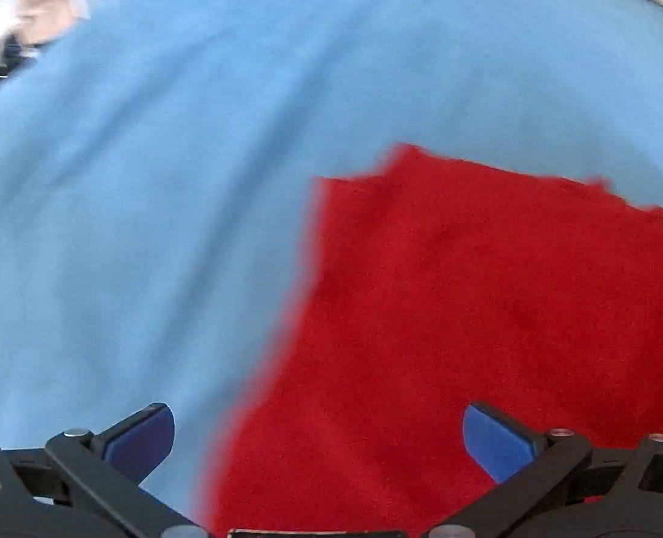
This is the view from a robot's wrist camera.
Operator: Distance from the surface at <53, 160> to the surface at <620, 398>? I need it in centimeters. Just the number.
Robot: 40.7
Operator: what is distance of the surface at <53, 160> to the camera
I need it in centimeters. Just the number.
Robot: 28.4
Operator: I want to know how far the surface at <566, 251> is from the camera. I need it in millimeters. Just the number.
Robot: 257
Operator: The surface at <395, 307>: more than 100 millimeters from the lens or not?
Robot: yes
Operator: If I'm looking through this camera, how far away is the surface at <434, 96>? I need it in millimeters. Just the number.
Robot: 342
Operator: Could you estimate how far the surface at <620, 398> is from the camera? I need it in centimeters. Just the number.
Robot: 20.3
